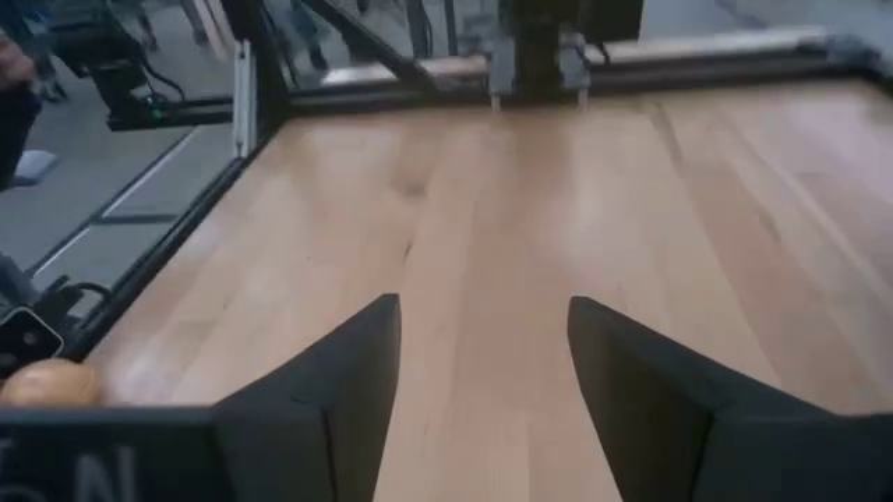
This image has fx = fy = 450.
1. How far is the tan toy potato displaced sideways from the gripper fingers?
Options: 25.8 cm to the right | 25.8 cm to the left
25.8 cm to the left
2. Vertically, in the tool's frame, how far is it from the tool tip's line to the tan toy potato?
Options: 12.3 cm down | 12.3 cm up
12.3 cm down
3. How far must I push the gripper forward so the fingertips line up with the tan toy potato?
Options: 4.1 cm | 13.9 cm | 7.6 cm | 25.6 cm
13.9 cm
